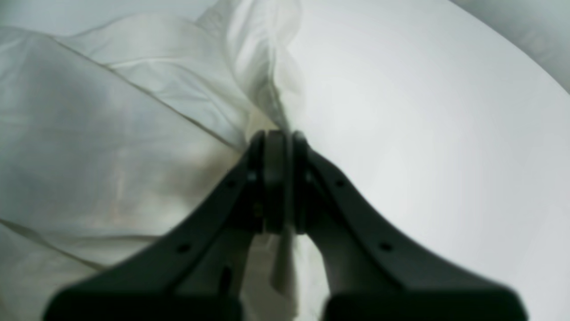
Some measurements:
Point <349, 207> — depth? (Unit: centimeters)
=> ~7.2 centimeters
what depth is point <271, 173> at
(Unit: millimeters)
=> ~94 millimeters
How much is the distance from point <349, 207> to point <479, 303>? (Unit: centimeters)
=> ~3.7 centimeters
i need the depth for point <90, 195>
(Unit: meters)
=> ~0.202 meters
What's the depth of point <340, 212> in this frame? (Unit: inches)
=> ~2.8 inches
